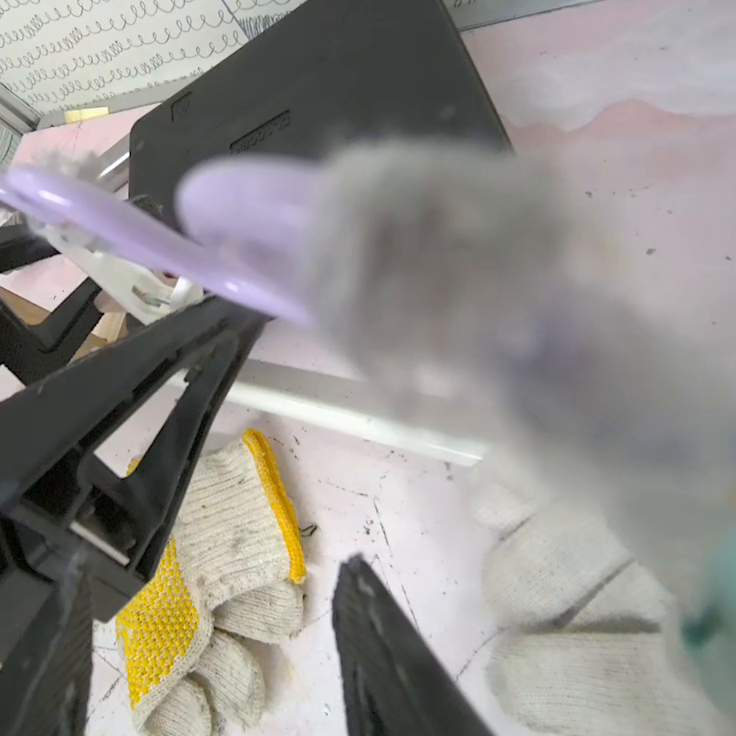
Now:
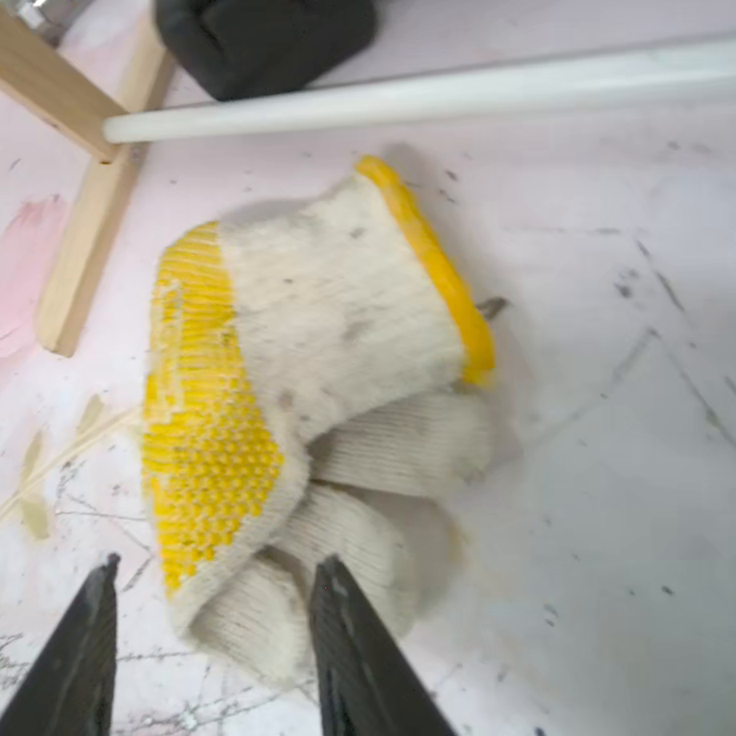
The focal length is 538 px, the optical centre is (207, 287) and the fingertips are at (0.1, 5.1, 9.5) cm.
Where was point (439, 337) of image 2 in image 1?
[278, 554]
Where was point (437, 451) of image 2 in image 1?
[277, 617]
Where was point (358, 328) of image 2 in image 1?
[239, 542]
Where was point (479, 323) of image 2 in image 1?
[298, 547]
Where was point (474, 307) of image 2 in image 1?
[298, 534]
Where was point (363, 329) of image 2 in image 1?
[242, 543]
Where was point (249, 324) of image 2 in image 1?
[181, 532]
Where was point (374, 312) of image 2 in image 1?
[247, 533]
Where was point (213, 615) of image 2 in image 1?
[158, 716]
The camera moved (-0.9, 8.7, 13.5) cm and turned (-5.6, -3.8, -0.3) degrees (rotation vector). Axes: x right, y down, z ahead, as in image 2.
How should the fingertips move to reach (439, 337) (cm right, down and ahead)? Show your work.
In image 1: (278, 554)
Lens distortion: small, but non-square pixels can throw off triangulation
Depth ≈ 14.5 cm
Right of the camera = (x - centre x) * depth / focal length = (439 - 207) * 14.5 / 538 = 6.3 cm
Down from the camera = (y - centre y) * depth / focal length = (337 - 287) * 14.5 / 538 = 1.3 cm
Offset = (right, down, depth) - fingertips = (6.3, 1.3, 14.5) - (0.1, 5.1, 9.5) = (6.2, -3.8, 5.0) cm
Between the fingers? no
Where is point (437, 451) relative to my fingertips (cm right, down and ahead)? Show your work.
In image 1: (277, 617)
Lens distortion: small
Corrected for the turn = (277, 617) rotated by (5.6, 3.8, 0.3) degrees = (307, 552)
Shift in x = 307 - 437 = -130 px
Pixels from centre = 307 - 207 = 100 px
Depth = (focal length * move right - pixels from centre * move ahead) / shift = (538 * (-0.9) - 100 * 13.5) / (-130) = (-484.2 - 1350) / (-130) = -1834.2 / (-130) = 14.1 cm
Right of the camera ≈ 6.0 cm
Down from the camera ≈ 4.0 cm
Offset = (right, down, depth) - fingertips = (6.0, 4.0, 14.1) - (0.1, 5.1, 9.5) = (5.9, -1.1, 4.6) cm
Between the fingers? no
